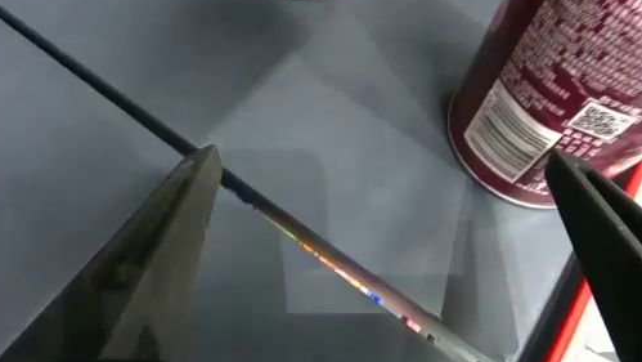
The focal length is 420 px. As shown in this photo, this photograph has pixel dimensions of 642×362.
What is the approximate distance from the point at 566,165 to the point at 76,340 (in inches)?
4.54

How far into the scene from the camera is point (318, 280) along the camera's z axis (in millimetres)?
146

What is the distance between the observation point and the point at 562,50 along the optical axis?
0.095 metres

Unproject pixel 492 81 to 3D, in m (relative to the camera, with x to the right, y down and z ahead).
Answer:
(0.052, -0.030, 0.125)

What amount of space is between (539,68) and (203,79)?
0.425 ft

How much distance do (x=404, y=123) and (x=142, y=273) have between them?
11.8 cm

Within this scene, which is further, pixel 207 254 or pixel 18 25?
pixel 18 25

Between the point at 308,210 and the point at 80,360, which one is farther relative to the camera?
the point at 308,210

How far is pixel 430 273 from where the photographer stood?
0.145 meters

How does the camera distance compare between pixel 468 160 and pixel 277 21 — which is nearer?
pixel 468 160

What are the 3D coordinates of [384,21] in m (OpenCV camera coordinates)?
(0.029, -0.073, 0.193)

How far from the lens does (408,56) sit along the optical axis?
0.605 ft

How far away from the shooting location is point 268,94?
0.177 m

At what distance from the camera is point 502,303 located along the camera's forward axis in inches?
5.48

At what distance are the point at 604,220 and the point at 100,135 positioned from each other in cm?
17.0

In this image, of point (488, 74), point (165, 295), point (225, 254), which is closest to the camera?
point (165, 295)

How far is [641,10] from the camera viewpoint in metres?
0.077

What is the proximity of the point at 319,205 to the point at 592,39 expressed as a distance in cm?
9.9

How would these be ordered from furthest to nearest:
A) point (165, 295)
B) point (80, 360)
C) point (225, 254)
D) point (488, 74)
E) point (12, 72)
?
1. point (12, 72)
2. point (225, 254)
3. point (488, 74)
4. point (165, 295)
5. point (80, 360)

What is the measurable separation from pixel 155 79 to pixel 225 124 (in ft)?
0.123

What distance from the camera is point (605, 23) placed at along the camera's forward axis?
0.083 metres

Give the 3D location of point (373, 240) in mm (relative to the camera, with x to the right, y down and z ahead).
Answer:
(19, 21, 150)

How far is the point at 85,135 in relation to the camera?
17.1 centimetres
